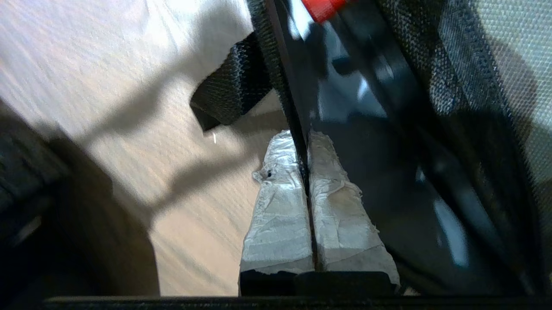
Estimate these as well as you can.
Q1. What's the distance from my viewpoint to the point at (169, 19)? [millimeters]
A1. 247 mm.

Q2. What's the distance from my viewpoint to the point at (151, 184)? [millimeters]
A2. 327 mm.

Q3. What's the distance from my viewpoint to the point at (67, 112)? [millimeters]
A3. 300 mm.

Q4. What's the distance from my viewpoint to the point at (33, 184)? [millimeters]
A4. 247 mm.

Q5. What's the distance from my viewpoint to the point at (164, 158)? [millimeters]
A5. 309 mm.

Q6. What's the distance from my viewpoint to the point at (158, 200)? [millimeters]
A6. 336 mm.

